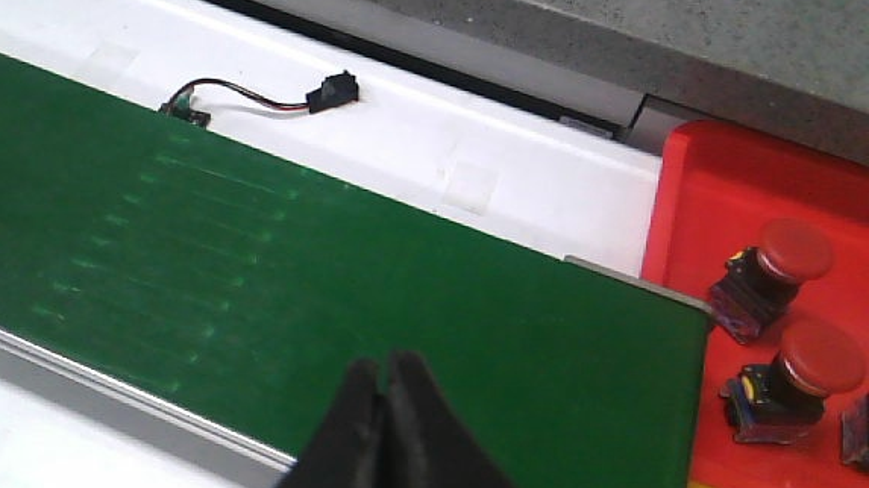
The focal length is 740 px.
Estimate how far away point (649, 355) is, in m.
0.359
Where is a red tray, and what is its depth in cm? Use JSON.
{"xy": [728, 179], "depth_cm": 51.7}
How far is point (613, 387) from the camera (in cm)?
34.8
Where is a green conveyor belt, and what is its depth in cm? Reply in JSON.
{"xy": [187, 262], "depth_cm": 36.8}
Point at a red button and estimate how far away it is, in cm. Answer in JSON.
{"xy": [824, 358], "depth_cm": 35.4}
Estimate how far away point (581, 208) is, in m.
0.500
